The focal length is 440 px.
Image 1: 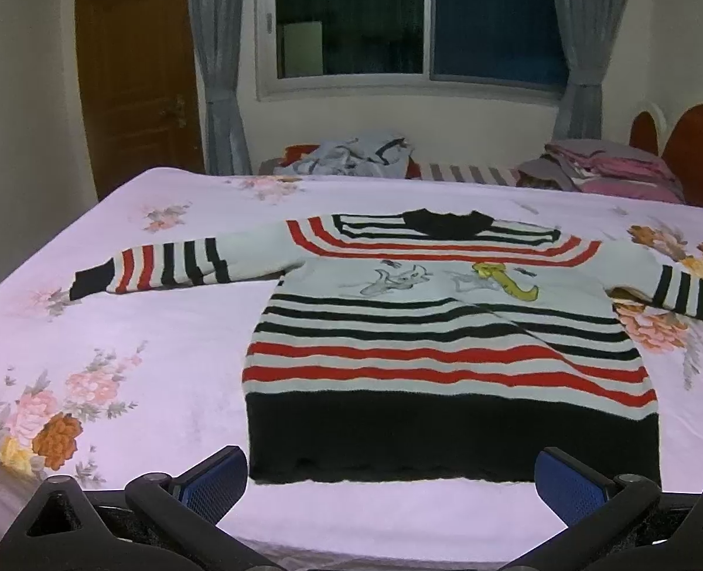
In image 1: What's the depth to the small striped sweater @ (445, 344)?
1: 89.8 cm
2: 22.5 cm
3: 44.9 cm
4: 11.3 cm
3: 44.9 cm
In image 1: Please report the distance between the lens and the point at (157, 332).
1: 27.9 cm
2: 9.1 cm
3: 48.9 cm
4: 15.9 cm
3: 48.9 cm
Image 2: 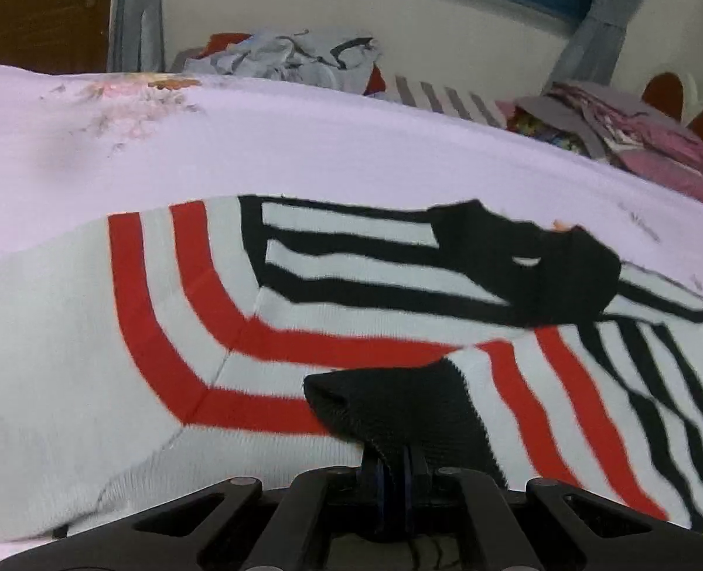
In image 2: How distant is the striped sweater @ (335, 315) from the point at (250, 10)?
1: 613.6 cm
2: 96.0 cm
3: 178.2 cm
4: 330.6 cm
3: 178.2 cm
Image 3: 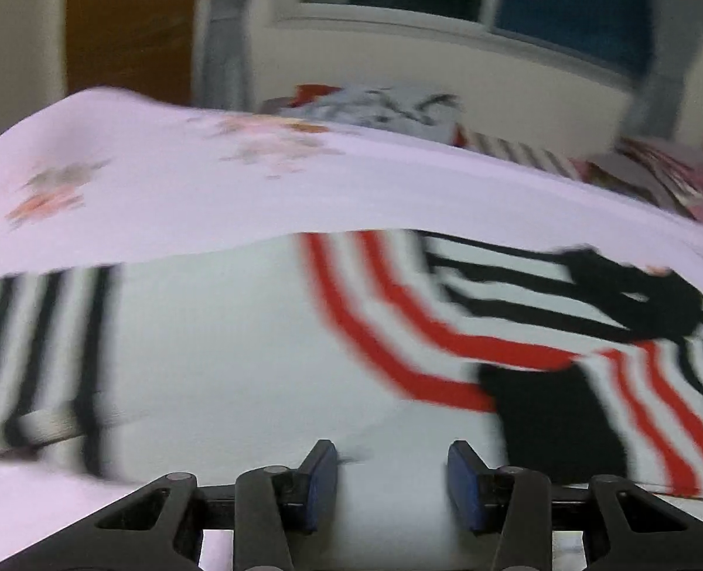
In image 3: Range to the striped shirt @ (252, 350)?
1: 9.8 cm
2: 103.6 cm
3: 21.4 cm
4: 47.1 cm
3: 21.4 cm
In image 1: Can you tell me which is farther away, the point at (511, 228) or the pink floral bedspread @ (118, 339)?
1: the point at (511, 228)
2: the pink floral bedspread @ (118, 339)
1: the point at (511, 228)
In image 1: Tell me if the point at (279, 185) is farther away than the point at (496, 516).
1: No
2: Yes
2: Yes
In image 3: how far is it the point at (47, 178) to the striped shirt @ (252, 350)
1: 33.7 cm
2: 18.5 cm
1: 33.7 cm
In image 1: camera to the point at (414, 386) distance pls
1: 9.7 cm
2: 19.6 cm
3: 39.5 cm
3: 39.5 cm
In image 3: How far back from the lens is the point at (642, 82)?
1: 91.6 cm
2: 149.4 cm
2: 149.4 cm
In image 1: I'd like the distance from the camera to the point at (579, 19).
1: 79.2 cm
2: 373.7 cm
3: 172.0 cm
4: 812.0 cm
3: 172.0 cm
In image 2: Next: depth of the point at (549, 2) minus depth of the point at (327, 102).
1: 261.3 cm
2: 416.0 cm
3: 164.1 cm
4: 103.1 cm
4: 103.1 cm
